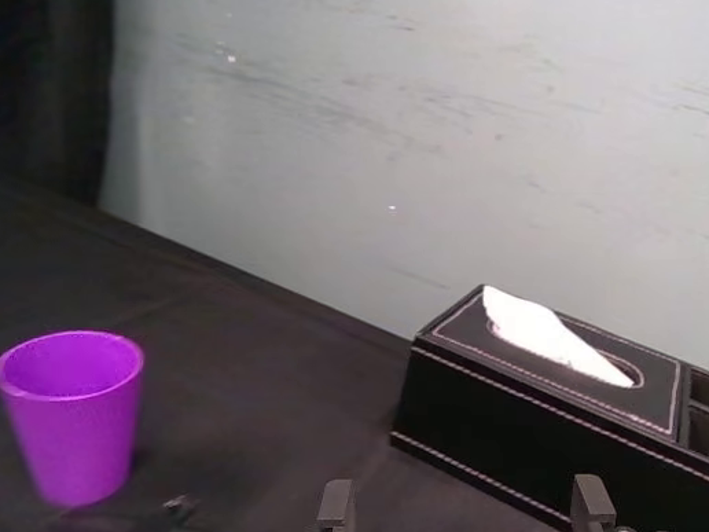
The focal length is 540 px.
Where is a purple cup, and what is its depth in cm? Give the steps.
Pixel: (70, 385)
Endpoints: (54, 333), (116, 490)
Apparent size = √((116 − 54)² + (490 − 333)²) = 169 px
True size ≈ 9.5 cm
Distance = focal length × true size ÷ apparent size = 540 × 9.5 ÷ 169 = 30.4 cm
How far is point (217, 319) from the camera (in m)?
0.50
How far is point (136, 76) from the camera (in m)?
0.93
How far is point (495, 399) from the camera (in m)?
0.35
